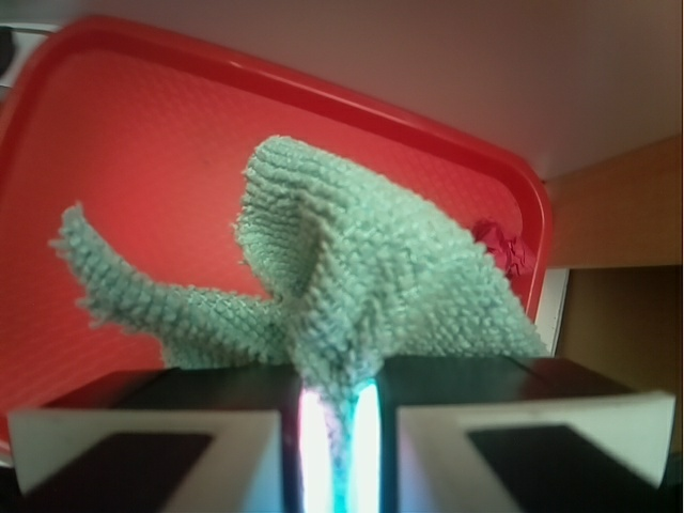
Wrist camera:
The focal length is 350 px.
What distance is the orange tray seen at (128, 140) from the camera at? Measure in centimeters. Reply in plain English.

In this image, the depth of the orange tray seen at (128, 140) is roughly 24.4 cm.

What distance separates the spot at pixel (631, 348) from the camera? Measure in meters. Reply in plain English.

Along the camera's viewing axis, the spot at pixel (631, 348) is 0.233 m out.

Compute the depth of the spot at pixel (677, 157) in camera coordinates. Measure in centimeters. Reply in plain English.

The spot at pixel (677, 157) has a depth from the camera of 18.0 cm.

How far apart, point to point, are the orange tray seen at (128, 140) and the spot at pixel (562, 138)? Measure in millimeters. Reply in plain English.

The estimated distance from the spot at pixel (562, 138) to the orange tray seen at (128, 140) is 306 mm.

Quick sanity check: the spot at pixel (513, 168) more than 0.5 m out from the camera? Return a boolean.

False

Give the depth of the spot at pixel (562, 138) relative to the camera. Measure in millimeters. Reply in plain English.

Relative to the camera, the spot at pixel (562, 138) sits at a depth of 235 mm.

